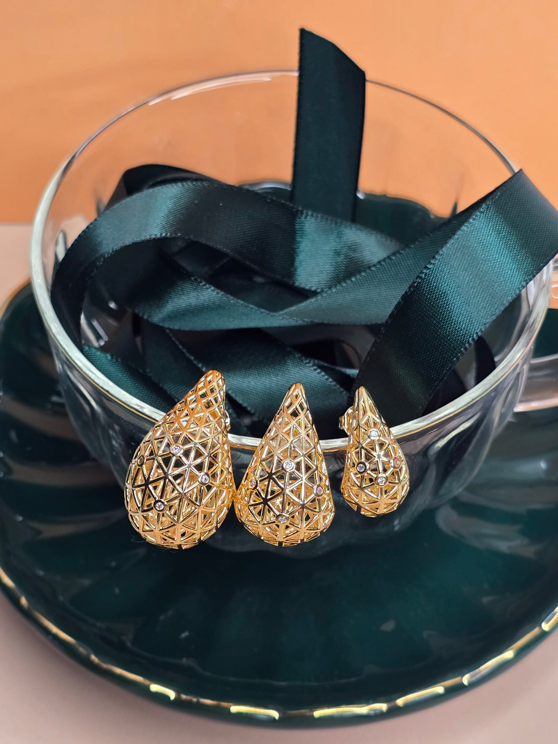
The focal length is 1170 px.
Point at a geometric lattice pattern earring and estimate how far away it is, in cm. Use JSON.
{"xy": [183, 470], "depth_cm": 19.1}
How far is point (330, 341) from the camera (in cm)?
25.2
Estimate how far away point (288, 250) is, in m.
0.25
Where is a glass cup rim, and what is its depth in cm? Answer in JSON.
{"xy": [253, 441], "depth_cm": 19.9}
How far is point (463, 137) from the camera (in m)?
0.27
